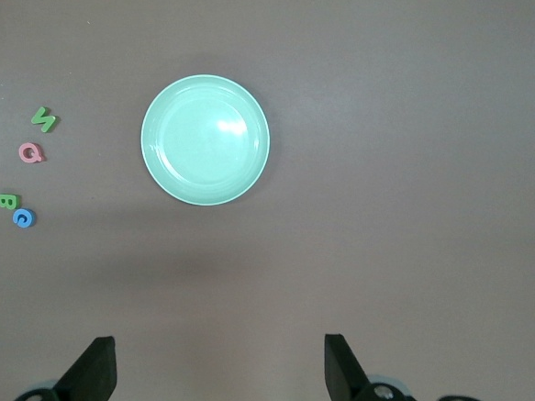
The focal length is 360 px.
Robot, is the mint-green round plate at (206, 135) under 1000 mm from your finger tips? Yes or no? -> Yes.
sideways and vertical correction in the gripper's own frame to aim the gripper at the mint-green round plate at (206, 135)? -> 45 mm to the left, 135 mm up.
